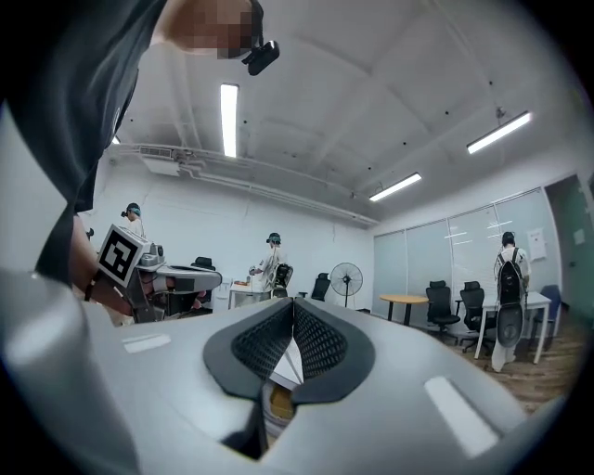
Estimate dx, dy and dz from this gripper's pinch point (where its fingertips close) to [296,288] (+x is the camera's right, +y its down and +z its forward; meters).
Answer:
(0.000, 1.362, 3.261)

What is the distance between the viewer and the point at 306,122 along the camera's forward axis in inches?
94.56

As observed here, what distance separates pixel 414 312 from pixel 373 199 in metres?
2.907

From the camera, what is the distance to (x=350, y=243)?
13.856 ft

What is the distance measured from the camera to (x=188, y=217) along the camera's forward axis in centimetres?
283.6

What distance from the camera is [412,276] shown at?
289.5 cm

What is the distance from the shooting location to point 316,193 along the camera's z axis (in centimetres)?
405.7

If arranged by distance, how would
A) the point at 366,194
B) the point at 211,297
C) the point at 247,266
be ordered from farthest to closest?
the point at 366,194
the point at 247,266
the point at 211,297

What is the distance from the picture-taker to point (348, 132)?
97.08 inches

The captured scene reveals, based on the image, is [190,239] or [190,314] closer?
[190,314]

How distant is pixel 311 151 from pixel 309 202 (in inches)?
50.05

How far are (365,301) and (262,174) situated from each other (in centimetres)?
491.2

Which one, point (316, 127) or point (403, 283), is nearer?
point (316, 127)

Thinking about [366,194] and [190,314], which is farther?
[366,194]

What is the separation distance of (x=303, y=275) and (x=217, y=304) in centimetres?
210.7

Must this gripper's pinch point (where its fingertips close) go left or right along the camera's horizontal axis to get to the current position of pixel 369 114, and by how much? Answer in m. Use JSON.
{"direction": "right", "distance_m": 1.373}

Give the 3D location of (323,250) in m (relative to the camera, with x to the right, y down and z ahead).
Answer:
(0.743, 0.512, 3.848)

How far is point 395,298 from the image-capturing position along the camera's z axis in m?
2.344

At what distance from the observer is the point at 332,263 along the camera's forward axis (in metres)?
3.856

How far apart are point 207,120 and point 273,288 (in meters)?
3.398

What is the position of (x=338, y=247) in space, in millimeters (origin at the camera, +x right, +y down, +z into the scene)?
(1229, 433, 4041)

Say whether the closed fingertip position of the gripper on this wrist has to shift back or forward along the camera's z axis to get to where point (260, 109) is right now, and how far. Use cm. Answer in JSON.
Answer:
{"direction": "forward", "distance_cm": 203.9}

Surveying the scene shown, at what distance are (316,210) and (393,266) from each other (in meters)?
2.756

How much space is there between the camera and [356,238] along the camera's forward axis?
14.313ft

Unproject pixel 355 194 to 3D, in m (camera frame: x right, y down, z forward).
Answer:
(1.371, -0.904, 3.103)

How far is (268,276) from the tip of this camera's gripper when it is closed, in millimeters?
2090

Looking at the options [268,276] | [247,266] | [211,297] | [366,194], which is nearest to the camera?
[268,276]
